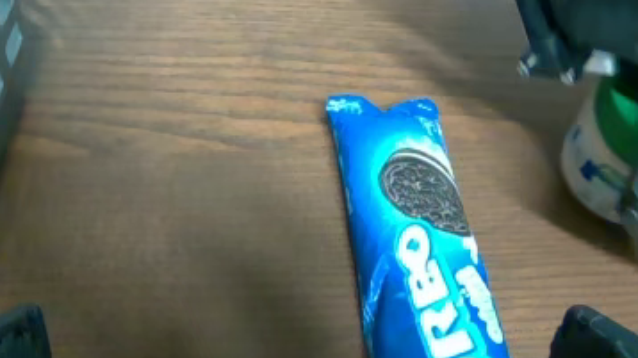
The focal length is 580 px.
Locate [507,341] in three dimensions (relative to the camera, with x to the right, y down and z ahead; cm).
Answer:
(8.0, 6.9, 25.7)

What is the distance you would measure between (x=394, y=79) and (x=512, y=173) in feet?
0.280

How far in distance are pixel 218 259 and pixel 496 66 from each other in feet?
0.685

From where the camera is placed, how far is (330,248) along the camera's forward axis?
0.272m

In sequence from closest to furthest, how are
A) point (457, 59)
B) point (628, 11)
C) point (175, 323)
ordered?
point (628, 11), point (175, 323), point (457, 59)

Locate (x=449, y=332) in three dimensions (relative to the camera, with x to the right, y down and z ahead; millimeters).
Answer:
(50, 58, 228)

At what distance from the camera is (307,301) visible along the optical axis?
10.08 inches

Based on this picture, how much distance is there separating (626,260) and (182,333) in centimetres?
21.0

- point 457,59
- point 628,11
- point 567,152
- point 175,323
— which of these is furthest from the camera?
point 457,59

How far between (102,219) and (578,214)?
0.233m

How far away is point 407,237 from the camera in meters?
0.248

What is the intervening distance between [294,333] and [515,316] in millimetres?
98

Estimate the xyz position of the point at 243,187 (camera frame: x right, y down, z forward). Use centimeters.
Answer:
(-3.7, 0.4, 28.5)

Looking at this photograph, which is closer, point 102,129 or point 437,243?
point 437,243

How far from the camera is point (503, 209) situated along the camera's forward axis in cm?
29.5

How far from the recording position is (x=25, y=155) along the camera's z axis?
28.0cm

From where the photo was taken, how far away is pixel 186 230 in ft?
0.879

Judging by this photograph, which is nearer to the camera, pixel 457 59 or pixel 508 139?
pixel 508 139

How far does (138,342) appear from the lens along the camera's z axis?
23.7 centimetres

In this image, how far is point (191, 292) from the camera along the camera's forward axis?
0.826 ft

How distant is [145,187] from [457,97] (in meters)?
0.182

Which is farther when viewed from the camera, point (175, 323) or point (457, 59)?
point (457, 59)

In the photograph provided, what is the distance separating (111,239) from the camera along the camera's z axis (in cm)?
26.1
